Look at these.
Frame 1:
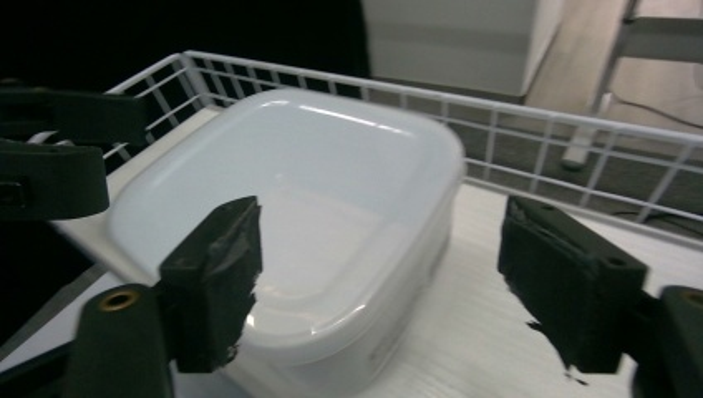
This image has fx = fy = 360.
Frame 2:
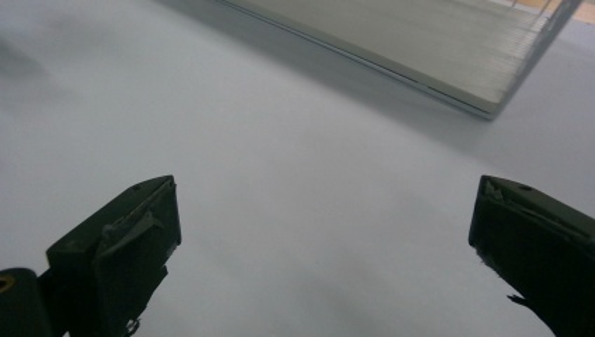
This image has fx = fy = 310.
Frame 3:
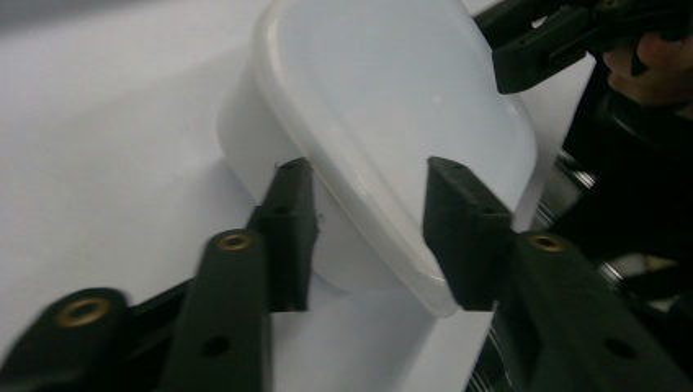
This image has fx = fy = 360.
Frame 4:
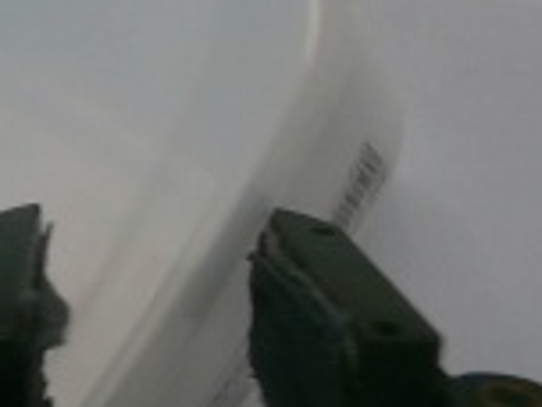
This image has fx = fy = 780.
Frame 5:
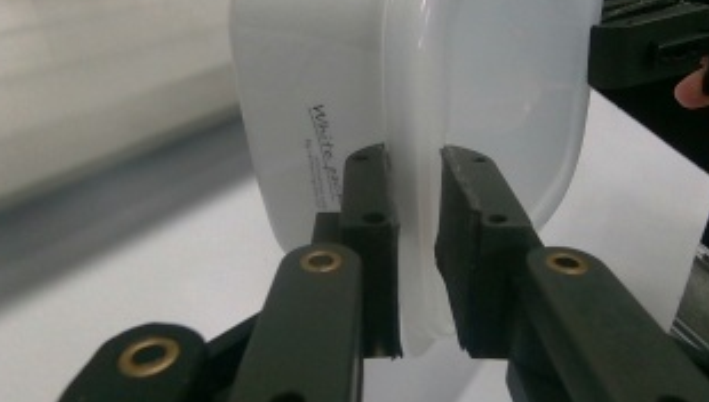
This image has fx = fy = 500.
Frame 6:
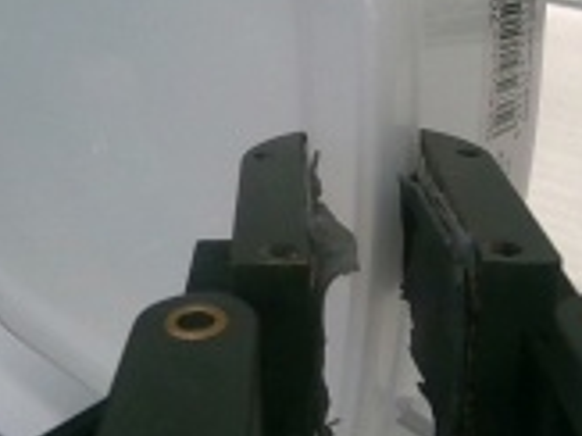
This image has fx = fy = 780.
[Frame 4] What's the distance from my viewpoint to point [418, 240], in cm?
Roughly 17.5 cm from the viewpoint.
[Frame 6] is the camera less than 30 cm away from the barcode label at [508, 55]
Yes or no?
Yes.
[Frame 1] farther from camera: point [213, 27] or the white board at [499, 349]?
That would be point [213, 27].
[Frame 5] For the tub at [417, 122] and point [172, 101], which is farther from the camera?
Point [172, 101], I'd say.
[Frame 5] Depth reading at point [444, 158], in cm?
The camera is 10.8 cm from point [444, 158].
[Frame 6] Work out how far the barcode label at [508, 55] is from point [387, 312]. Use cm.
Looks like 6.7 cm.
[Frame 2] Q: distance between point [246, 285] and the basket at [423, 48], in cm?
I get 23.8 cm.
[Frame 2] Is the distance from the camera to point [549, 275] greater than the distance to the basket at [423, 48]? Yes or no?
No.
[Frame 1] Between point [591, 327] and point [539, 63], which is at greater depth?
Point [539, 63], by depth.
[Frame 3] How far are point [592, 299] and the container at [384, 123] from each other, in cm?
Close to 8.2 cm.
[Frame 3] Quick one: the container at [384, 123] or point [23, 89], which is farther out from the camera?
Point [23, 89] is more distant.
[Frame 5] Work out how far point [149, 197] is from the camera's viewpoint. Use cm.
Roughly 26.5 cm.
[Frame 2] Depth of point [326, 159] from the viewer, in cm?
It's 21.3 cm away.
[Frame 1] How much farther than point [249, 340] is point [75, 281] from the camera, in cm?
by 105.1 cm
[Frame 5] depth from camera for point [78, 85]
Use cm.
Its depth is about 27.6 cm.
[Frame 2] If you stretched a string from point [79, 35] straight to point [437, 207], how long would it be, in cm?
Straight line: 37.0 cm.
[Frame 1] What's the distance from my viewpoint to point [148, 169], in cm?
Somewhere near 16.1 cm.
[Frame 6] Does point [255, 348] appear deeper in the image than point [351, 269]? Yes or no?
No.
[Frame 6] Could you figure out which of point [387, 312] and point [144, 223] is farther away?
The more distant is point [144, 223].
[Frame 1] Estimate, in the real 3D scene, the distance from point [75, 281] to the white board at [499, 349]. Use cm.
Roughly 139.5 cm.
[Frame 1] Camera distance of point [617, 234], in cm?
Point [617, 234] sits about 17.4 cm away.
